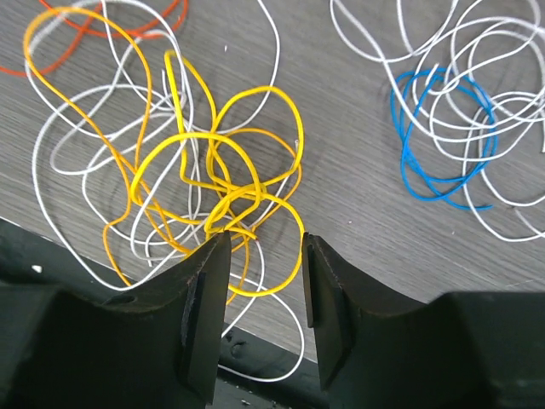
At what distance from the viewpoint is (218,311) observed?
0.114m

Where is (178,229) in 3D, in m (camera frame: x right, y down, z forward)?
(-0.067, 0.018, 0.233)

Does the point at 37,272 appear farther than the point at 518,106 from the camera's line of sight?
Yes

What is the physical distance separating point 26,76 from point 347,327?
254 mm

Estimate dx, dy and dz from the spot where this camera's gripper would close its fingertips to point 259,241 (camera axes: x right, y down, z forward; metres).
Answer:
(-0.007, 0.008, 0.086)

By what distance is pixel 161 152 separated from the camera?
0.738 ft

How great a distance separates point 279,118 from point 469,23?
13.9cm

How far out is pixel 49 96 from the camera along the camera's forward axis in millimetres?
218

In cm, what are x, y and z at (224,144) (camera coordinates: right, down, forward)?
(-3.3, -4.0, 22.5)

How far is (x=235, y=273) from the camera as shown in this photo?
0.781 feet

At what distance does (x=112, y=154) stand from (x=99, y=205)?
0.037 m

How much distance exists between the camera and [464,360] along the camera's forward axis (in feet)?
0.109

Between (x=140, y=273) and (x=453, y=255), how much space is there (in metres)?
0.226

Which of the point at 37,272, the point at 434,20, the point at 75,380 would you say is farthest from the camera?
the point at 37,272

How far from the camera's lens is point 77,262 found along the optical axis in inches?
9.79

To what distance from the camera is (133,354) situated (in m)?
0.054

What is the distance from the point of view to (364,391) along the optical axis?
0.216 ft

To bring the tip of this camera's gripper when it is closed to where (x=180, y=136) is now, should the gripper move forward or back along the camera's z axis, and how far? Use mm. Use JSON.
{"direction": "forward", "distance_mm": 42}

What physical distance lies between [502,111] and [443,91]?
0.138ft

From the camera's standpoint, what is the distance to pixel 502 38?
22.0cm

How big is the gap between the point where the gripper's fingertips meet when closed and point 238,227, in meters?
0.081

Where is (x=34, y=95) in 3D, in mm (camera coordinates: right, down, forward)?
(-158, -72, 217)

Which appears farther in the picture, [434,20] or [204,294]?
[434,20]

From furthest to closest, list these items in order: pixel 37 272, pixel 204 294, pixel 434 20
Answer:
pixel 37 272 → pixel 434 20 → pixel 204 294

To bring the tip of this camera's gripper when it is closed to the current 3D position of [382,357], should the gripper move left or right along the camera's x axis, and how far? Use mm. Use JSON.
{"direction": "right", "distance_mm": 20}

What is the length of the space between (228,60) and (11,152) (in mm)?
159

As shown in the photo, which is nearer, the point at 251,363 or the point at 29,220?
the point at 29,220
